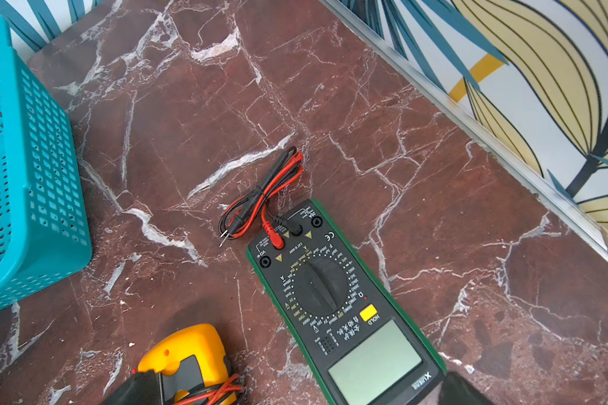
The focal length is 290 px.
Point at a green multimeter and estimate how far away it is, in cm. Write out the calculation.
Position in the image: (377, 365)
Edges: (299, 346), (383, 286)
Apparent size = √((383 − 299)² + (346 − 286)²) = 103 px
Physical size ≈ 8.1 cm
Depth = focal length × physical size ÷ apparent size = 290 × 8.1 ÷ 103 = 22.8 cm
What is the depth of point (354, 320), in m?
0.231
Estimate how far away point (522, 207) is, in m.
0.257
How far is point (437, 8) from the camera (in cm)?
28.6
